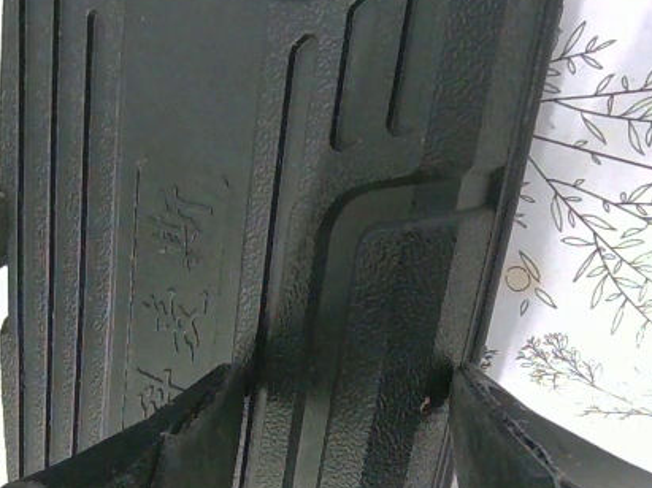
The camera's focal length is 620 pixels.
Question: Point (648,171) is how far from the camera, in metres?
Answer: 0.160

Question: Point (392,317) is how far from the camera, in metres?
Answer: 0.125

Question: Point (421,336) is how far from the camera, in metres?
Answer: 0.125

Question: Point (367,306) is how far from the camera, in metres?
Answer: 0.127

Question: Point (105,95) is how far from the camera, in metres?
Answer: 0.159

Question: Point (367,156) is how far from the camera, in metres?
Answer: 0.124

